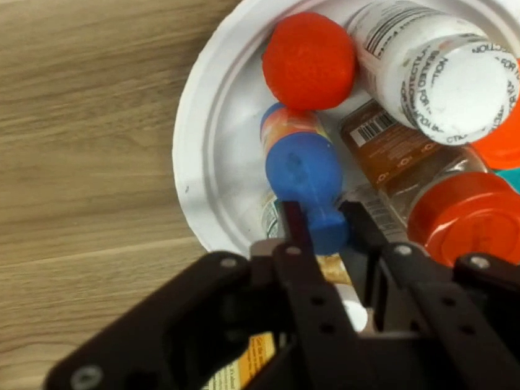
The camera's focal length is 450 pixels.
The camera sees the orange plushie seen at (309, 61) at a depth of 19.7 cm.
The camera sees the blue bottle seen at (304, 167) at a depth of 18.1 cm.
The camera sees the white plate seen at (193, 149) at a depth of 23.9 cm.
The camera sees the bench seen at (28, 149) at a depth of 25.5 cm.
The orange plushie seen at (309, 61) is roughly 4.2 cm across.
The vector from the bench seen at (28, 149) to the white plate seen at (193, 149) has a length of 9.5 cm.
